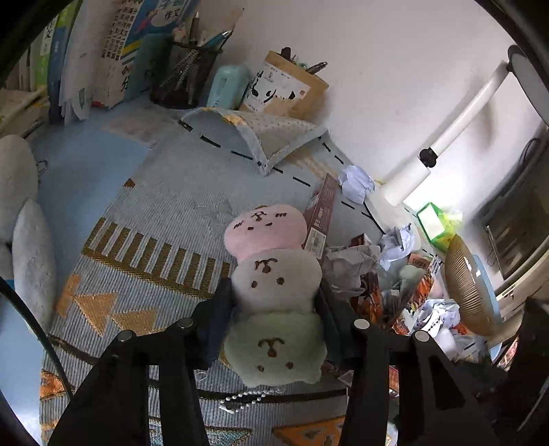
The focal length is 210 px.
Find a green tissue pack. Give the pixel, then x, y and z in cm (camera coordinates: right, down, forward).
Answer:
[434, 223], at (39.3, -1.3, 40.2)

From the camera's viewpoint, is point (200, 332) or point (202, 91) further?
point (202, 91)

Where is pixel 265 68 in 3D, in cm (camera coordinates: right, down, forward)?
(-0.9, -20.3, 21.0)

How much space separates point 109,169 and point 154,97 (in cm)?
16.6

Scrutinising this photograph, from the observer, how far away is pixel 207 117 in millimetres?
194

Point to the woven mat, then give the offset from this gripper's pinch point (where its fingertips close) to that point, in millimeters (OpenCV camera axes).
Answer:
(154, 219), offset (-81, -41, -1)

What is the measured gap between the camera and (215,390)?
0.278 feet

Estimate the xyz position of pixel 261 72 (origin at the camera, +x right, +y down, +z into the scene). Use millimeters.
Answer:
(-14, -200, 217)

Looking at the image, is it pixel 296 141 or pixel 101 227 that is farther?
pixel 296 141

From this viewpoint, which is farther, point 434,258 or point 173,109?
point 173,109

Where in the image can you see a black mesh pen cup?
[181,75]

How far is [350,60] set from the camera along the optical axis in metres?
0.238

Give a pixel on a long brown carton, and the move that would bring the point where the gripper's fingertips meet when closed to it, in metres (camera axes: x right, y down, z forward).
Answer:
[320, 213], offset (0.047, -0.050, 0.068)

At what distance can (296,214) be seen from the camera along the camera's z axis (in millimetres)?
132

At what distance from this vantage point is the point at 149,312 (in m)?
0.094

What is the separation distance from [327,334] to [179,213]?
124 millimetres

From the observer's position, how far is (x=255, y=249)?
118 millimetres

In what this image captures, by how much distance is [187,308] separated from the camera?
0.352 feet

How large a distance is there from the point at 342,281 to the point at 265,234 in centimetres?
7.2

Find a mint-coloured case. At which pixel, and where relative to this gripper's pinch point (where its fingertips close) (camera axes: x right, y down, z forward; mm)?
(228, 85), offset (-56, -217, 90)

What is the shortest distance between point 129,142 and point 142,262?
0.128m

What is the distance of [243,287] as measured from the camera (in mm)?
102

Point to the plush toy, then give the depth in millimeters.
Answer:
(274, 294), 96 millimeters
